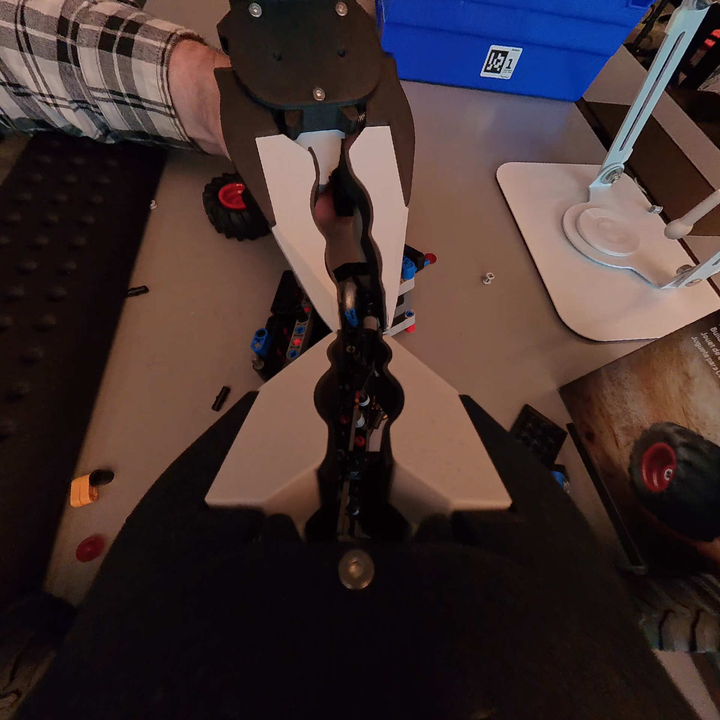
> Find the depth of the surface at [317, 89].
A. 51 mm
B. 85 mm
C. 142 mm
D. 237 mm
C
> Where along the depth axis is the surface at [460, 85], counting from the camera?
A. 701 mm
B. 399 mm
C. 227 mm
B
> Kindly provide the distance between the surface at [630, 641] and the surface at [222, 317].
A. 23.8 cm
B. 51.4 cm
A
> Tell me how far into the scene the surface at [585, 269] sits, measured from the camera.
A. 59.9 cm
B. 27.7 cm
B
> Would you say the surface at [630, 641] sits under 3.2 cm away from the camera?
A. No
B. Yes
A
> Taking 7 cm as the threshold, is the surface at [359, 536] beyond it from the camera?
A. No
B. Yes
B
